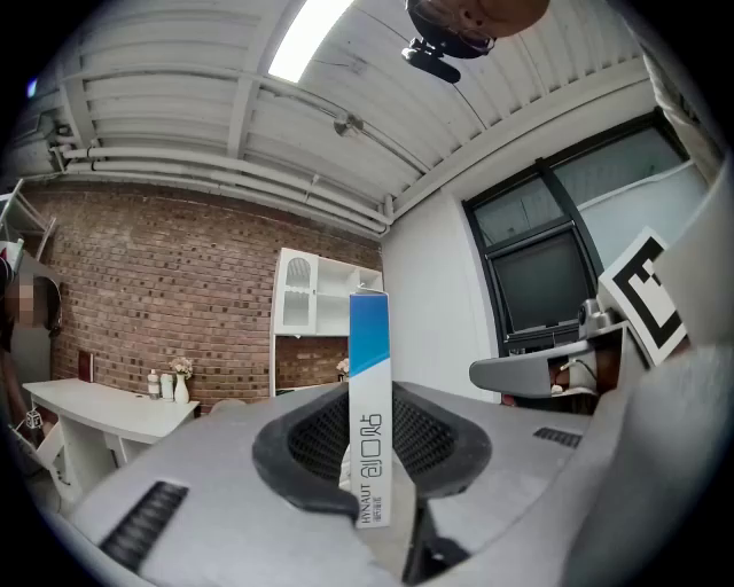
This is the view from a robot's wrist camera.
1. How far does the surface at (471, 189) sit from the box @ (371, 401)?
Around 2.256 metres, point to point.
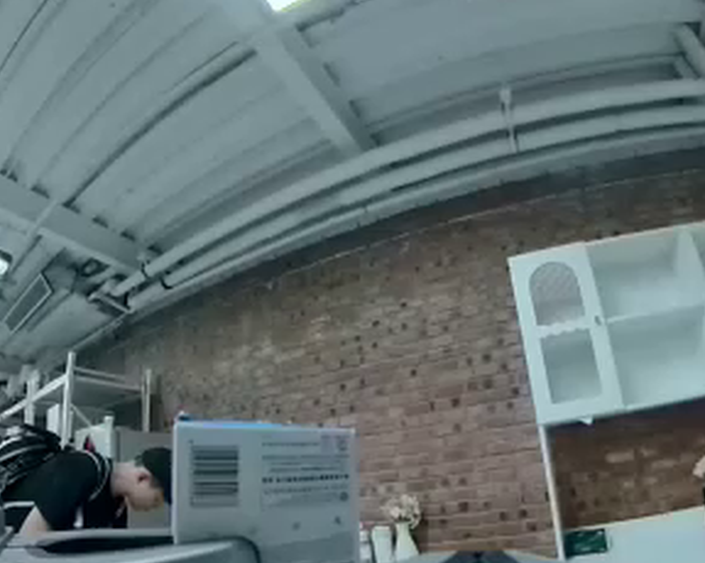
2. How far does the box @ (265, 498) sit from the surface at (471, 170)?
Around 1.933 metres, point to point.
